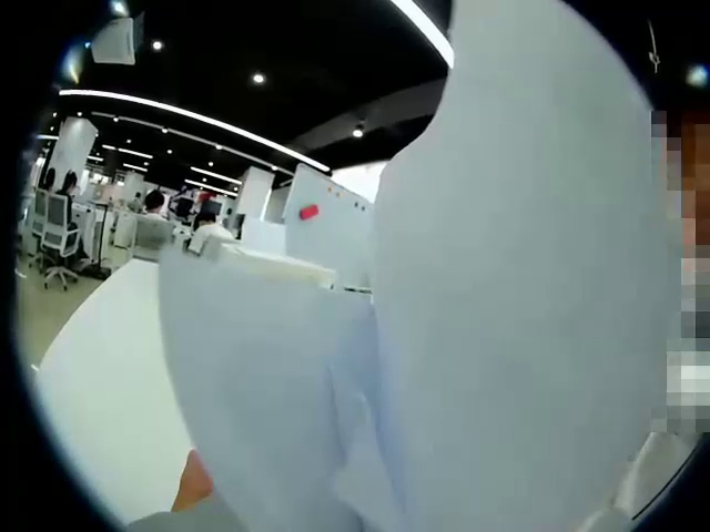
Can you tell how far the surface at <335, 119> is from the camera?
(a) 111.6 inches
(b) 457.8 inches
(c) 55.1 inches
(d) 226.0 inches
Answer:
(a) 111.6 inches
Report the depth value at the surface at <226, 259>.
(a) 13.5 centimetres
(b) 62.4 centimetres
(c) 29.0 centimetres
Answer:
(b) 62.4 centimetres
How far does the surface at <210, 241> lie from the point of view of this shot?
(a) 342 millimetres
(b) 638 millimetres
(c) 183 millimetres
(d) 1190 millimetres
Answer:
(d) 1190 millimetres
